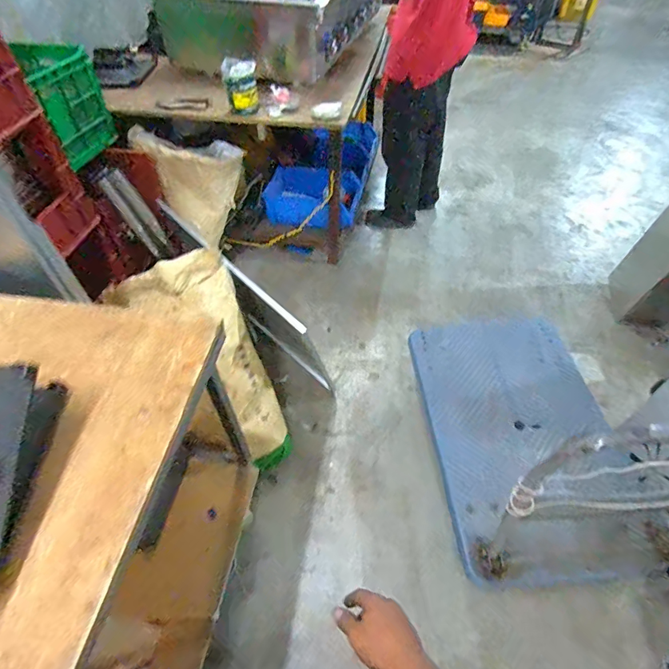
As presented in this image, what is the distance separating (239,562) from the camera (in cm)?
135.2

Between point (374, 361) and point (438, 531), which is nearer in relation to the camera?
point (438, 531)

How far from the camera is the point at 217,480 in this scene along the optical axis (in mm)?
1278

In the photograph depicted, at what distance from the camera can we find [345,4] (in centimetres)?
164.5

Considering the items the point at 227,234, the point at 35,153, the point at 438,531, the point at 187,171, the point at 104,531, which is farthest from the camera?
the point at 227,234

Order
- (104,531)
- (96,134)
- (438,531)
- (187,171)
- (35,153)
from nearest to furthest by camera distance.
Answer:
(104,531) → (35,153) → (438,531) → (96,134) → (187,171)

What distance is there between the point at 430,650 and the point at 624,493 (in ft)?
2.355

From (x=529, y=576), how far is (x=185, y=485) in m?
1.019

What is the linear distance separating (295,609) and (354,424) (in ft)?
2.106

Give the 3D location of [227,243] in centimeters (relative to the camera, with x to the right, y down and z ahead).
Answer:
(-56.5, -48.0, 219.5)

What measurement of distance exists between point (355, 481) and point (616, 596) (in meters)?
0.845

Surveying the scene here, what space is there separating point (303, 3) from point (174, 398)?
159.1 cm

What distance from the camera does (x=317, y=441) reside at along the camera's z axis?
63.21 inches

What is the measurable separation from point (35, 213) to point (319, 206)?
1.228m

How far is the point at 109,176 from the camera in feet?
4.847

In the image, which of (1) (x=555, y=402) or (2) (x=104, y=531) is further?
(1) (x=555, y=402)

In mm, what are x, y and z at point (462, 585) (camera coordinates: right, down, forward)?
(387, 755, 1255)

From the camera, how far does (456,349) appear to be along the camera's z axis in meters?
1.673

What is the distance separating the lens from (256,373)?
1393 millimetres

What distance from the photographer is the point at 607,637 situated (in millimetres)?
1224

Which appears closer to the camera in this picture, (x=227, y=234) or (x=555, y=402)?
(x=555, y=402)

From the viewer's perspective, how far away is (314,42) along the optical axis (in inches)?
62.23

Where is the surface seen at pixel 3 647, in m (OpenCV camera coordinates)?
(-0.405, 0.383, 0.510)
